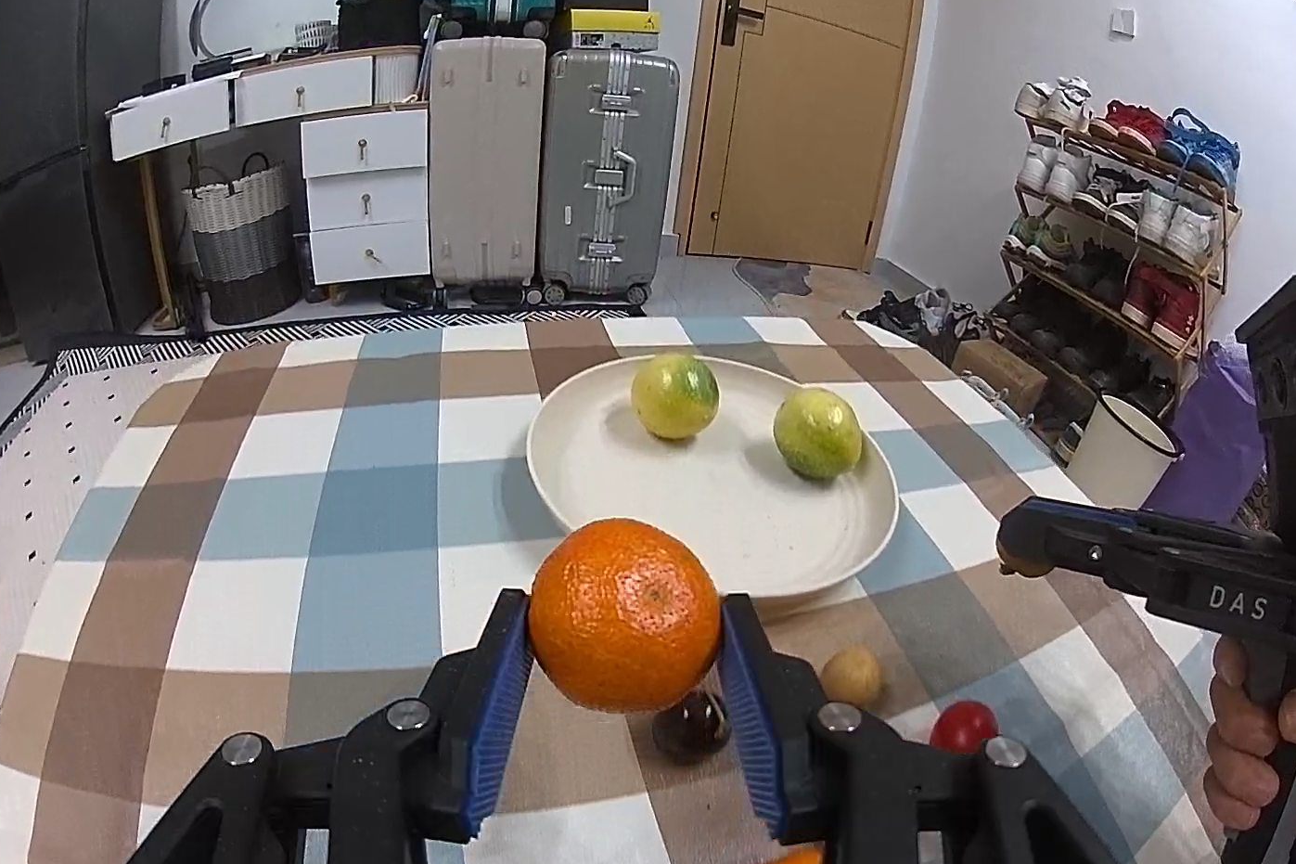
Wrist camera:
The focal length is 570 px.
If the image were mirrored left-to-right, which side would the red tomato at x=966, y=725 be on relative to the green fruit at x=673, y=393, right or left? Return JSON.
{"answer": "left"}
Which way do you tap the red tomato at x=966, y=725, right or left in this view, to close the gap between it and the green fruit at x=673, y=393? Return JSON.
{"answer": "left"}
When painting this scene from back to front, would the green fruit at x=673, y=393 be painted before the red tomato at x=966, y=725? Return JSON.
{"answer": "yes"}
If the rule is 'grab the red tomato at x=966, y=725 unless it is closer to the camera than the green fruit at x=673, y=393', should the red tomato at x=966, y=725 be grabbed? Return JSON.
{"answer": "no"}
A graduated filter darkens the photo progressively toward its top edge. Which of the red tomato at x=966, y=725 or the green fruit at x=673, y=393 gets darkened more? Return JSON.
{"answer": "the green fruit"}
